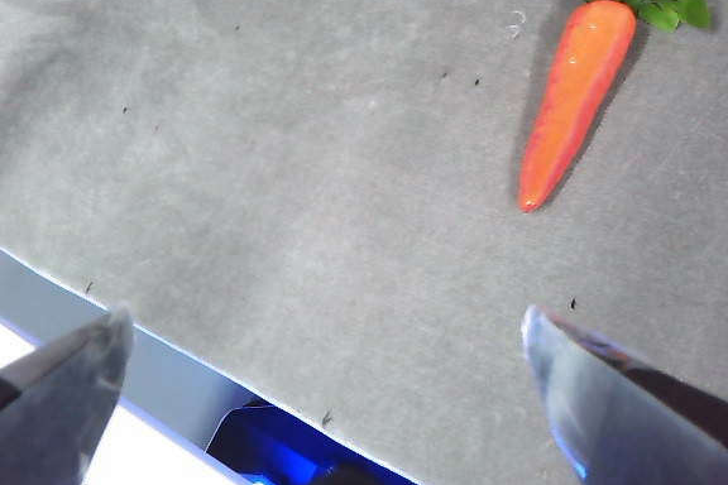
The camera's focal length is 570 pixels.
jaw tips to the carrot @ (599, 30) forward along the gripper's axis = 0.245 m
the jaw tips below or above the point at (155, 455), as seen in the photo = above
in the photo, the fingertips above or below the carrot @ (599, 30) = below
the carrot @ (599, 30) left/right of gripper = right
